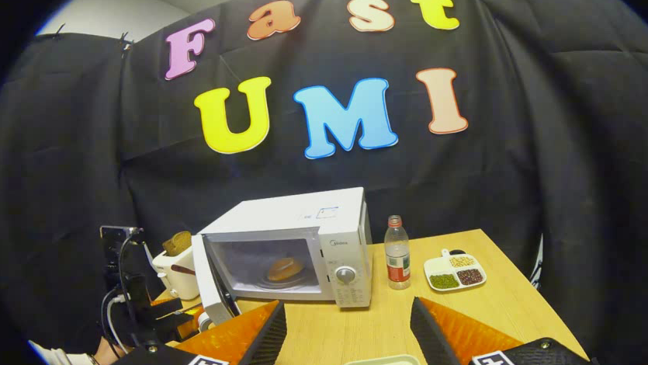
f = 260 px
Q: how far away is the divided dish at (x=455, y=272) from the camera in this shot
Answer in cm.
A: 53.4 centimeters
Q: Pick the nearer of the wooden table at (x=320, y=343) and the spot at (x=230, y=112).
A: the wooden table at (x=320, y=343)
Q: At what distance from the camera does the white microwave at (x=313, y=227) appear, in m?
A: 0.492 meters
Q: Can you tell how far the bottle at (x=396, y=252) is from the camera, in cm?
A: 52.7 centimeters
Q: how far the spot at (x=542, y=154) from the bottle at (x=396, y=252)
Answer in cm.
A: 62.9 centimeters
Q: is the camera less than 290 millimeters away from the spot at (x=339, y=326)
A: no
